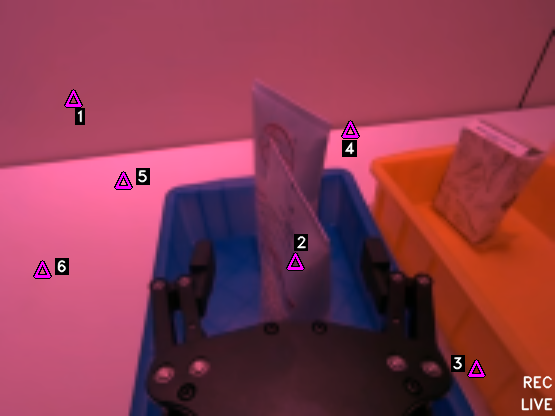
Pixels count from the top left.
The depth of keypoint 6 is 13.6 inches.
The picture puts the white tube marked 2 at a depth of 6.6 inches.
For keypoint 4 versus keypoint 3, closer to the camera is keypoint 3.
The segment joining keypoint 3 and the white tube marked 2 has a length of 7.5 inches.
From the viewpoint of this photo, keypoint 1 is 16.4 inches away.
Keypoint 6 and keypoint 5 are 5.9 inches apart.
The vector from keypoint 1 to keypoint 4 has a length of 15.5 inches.
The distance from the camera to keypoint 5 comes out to 17.9 inches.
